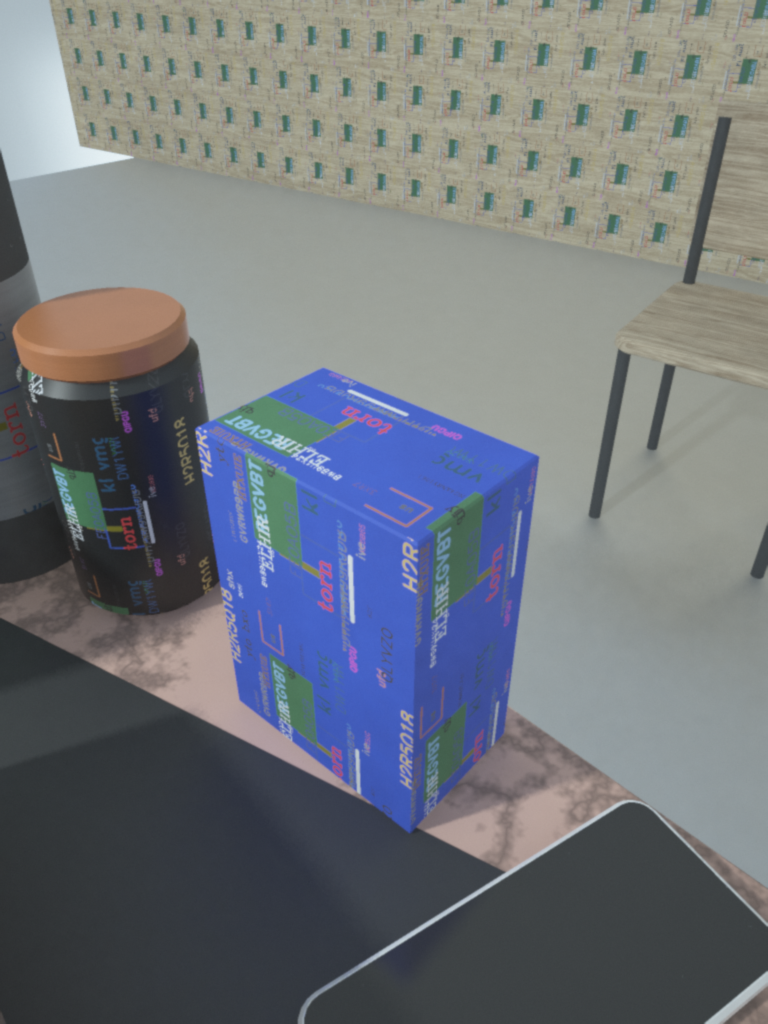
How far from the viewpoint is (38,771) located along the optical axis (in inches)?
13.22

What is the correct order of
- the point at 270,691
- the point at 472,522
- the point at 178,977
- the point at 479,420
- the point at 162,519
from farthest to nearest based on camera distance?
the point at 479,420
the point at 162,519
the point at 270,691
the point at 178,977
the point at 472,522

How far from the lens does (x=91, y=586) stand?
401mm

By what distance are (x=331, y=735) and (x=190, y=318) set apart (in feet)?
9.222

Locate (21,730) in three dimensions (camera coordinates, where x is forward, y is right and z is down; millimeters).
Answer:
(353, -158, 95)

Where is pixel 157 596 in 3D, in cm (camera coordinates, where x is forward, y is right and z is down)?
(39.8, -11.1, 4.1)

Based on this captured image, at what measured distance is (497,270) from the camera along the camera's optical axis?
10.890 feet

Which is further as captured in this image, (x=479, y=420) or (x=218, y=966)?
(x=479, y=420)

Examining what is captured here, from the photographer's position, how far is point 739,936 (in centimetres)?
27.2

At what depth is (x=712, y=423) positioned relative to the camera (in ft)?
7.568

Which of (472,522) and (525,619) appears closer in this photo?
(472,522)

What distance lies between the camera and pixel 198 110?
4.457 meters

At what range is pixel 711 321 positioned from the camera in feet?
5.721

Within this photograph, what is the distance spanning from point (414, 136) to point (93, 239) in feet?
5.068

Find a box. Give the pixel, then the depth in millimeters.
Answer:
(370, 580), 252 millimeters

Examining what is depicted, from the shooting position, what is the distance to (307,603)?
285 mm

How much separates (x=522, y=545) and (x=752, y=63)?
3.278 metres

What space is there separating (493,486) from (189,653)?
0.203 meters
